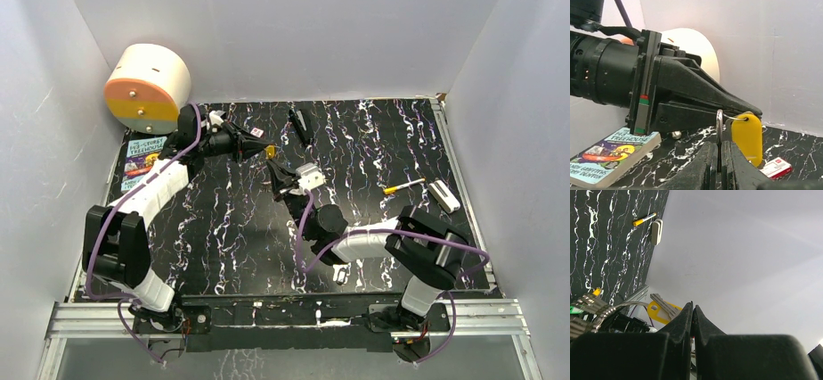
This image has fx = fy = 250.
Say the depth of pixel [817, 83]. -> 21.9 in
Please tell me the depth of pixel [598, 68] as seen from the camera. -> 8.4 in
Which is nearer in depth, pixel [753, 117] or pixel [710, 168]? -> pixel [710, 168]
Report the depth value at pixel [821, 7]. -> 19.9 in
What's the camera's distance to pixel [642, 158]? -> 23.2 in
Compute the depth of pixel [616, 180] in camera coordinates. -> 20.7 in
